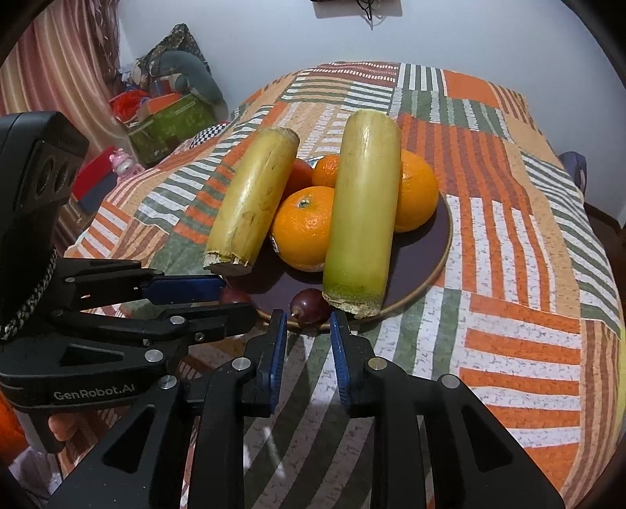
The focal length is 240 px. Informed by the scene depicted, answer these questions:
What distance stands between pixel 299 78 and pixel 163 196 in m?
0.352

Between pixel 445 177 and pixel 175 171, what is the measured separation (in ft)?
1.272

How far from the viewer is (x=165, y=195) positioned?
0.301 metres

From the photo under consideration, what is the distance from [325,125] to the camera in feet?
1.056

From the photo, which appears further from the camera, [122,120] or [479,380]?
[122,120]

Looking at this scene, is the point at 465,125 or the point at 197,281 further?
the point at 465,125

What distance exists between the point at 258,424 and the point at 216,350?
5.6 centimetres

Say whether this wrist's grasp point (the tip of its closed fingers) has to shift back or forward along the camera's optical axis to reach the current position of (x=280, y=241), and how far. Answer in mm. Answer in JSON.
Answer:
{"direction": "forward", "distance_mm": 24}

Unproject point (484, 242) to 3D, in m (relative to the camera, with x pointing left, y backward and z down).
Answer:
(-0.138, -0.150, -0.013)

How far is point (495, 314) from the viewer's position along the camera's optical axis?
11.6 centimetres

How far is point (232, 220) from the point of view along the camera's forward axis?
5.37 inches

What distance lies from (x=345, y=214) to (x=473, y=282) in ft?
0.331

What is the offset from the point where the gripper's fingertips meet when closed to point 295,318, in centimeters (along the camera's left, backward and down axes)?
(0.7, 0.1, -0.5)

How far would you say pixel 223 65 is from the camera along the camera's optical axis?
105.6 centimetres

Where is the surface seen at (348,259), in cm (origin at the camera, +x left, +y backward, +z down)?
(-2.0, -11.7, 0.0)

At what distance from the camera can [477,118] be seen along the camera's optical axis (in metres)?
0.273

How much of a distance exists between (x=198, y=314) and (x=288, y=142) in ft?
0.425

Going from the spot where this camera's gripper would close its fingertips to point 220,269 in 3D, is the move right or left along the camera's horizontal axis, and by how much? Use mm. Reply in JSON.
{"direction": "left", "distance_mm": 56}

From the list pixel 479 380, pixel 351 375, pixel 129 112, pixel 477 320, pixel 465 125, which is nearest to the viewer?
pixel 351 375

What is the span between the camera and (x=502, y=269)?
133 millimetres

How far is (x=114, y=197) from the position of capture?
0.299 meters

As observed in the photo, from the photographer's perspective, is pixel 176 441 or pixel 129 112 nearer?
pixel 176 441

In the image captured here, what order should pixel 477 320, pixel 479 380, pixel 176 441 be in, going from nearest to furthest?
1. pixel 176 441
2. pixel 479 380
3. pixel 477 320

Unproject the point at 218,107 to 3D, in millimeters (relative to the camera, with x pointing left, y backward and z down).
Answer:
(577, -1295, -1007)

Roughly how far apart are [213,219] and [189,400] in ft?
0.727

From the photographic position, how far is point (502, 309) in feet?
0.381

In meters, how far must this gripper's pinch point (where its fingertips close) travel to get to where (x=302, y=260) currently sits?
0.042
